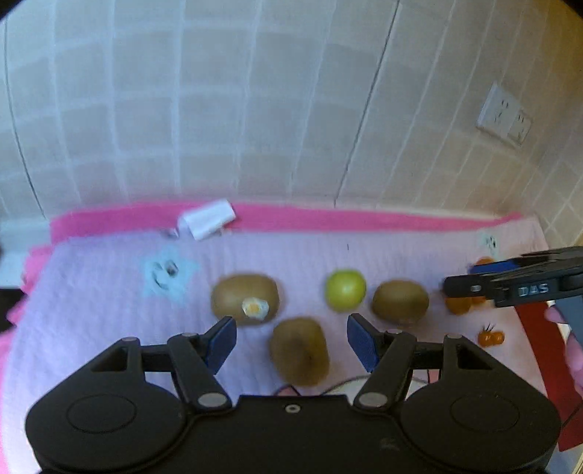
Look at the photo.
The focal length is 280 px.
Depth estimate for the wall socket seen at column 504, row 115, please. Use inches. 12.9 inches
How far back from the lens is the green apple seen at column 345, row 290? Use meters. 0.287 meters
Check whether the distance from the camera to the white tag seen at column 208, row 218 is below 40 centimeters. yep
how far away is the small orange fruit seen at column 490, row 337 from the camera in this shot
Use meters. 0.289 meters
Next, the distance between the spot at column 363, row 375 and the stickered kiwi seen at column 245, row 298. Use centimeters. 14.5 centimeters
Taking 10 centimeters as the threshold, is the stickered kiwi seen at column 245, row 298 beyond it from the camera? yep
